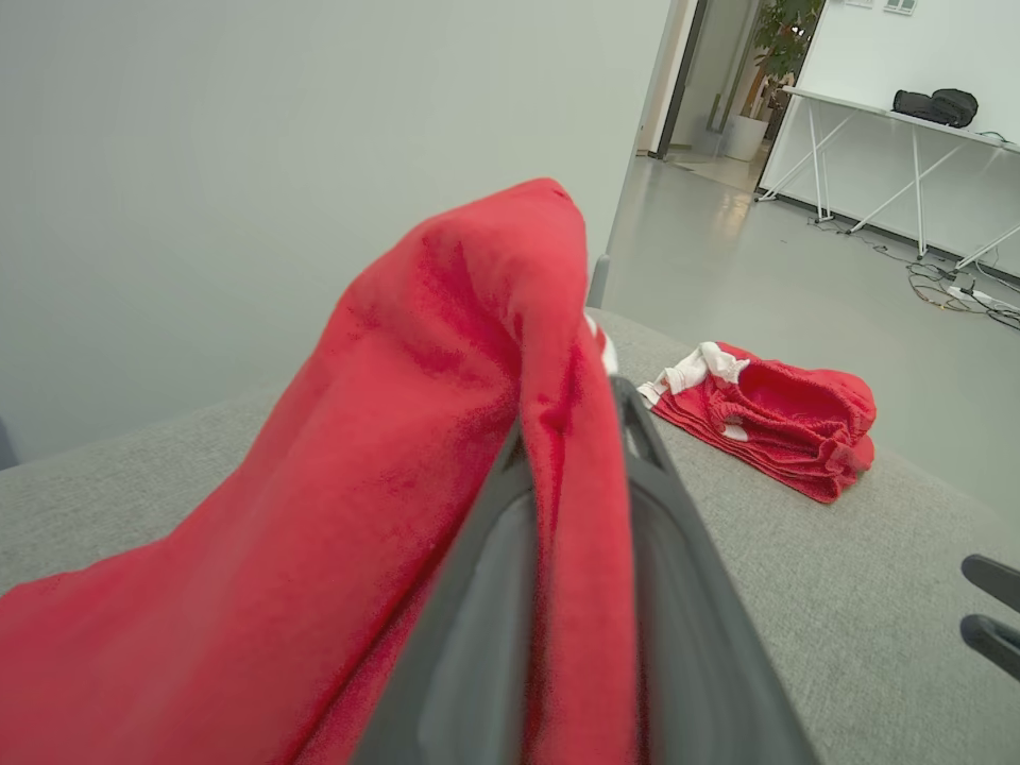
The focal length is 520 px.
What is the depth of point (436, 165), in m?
0.664
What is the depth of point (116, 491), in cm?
23.1
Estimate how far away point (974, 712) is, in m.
0.249
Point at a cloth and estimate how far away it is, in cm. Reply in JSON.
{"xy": [785, 415], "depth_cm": 38.1}
